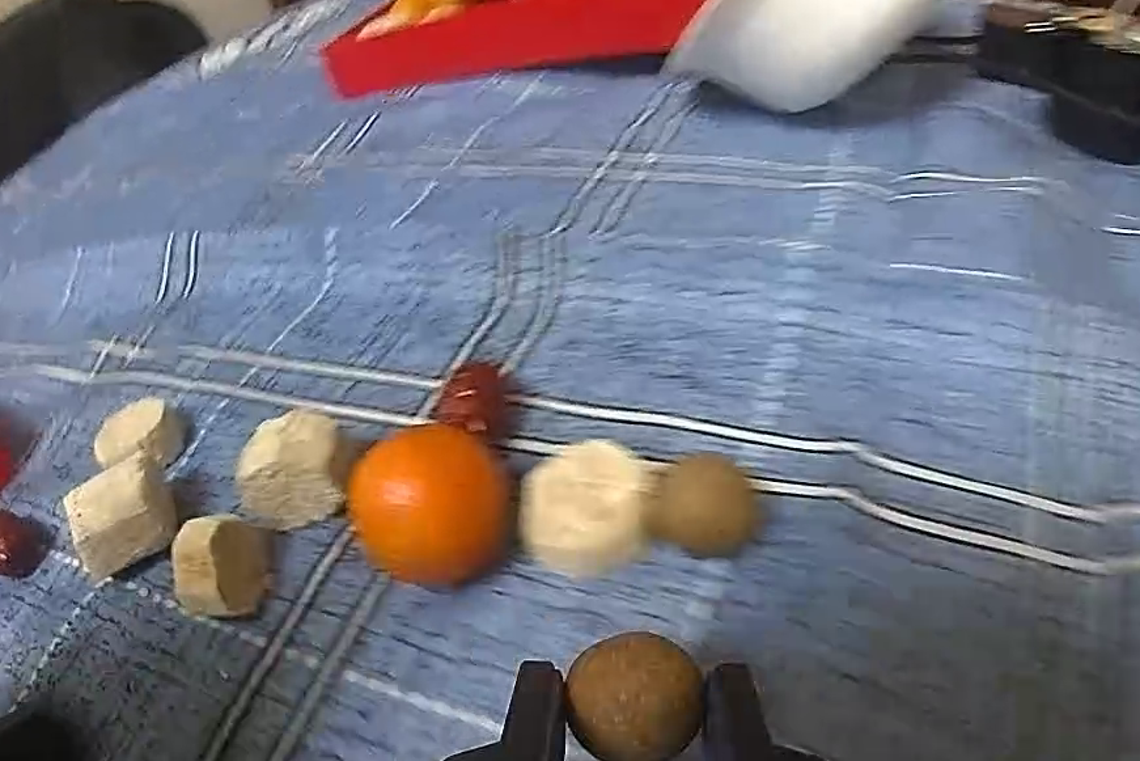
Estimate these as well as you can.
Real size question: the small orange at x=431, y=486 or the brown ball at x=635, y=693, which is bigger?
small orange

Relative to the small orange at x=431, y=486, is the smaller red tray at x=590, y=18 closer to or farther from the camera?
farther

Compared to the small orange at x=431, y=486, is the brown ball down or up on screen?
down

one word, left or right: which side of the brown ball is the small orange at x=431, y=486 on in the picture?
left

Suppose the smaller red tray at x=590, y=18 doesn't move. Would the brown ball have to travel farther from the camera or closer to the camera to reach it?
farther

Compared to the small orange at x=431, y=486, which way vertically is the smaller red tray at x=590, y=18 in the image, down or up?
up

